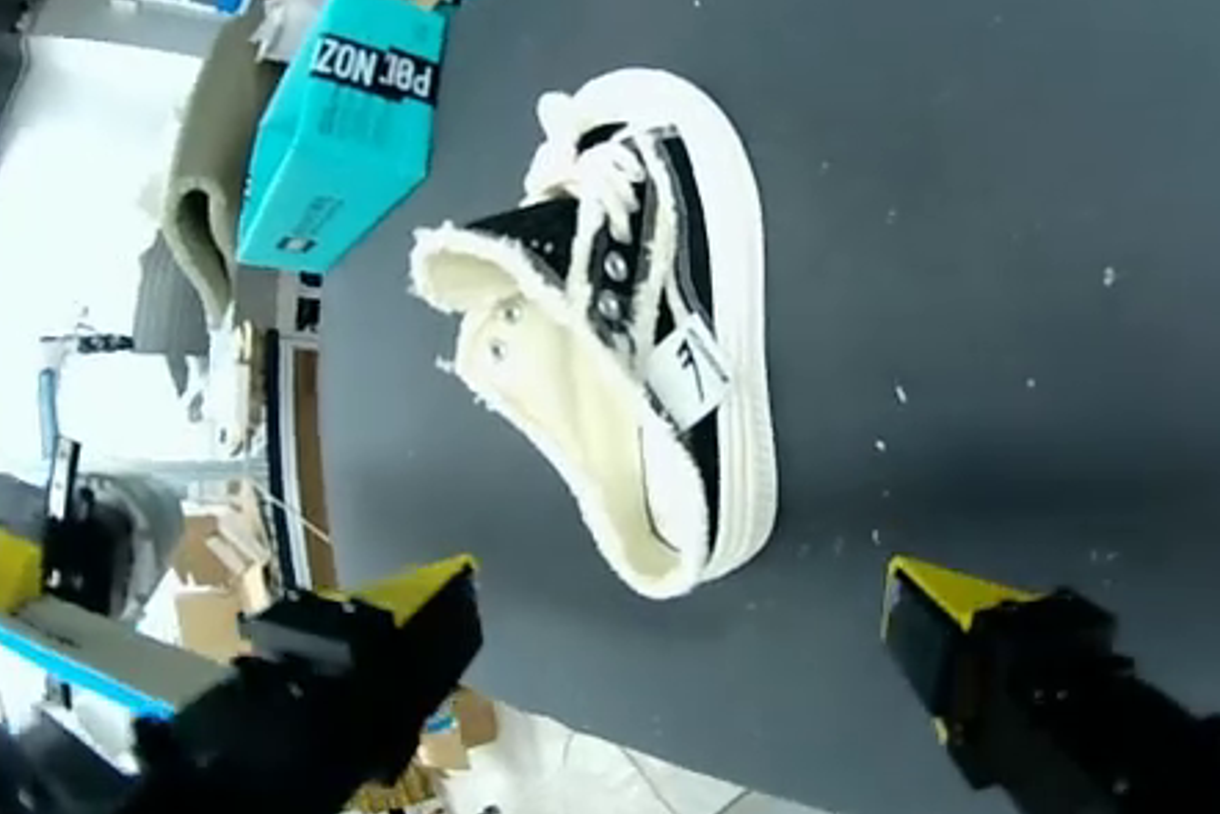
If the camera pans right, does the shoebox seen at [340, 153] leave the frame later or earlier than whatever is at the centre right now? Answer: earlier
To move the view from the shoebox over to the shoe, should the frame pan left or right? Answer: right
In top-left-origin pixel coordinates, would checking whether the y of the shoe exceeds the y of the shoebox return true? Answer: yes
